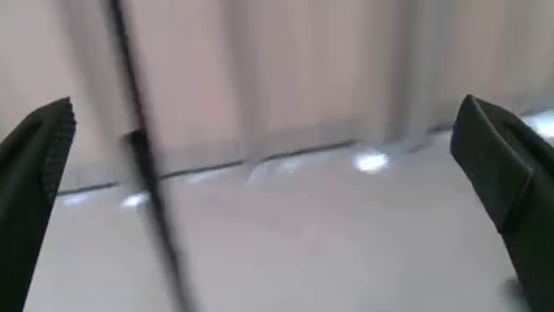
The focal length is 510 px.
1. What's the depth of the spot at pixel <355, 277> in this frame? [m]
1.334
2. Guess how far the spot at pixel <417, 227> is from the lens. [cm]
144.2
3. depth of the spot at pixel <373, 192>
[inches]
61.0
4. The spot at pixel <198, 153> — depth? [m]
1.602
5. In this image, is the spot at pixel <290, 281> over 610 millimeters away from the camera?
Yes
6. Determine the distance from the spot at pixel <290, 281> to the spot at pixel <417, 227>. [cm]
39.0
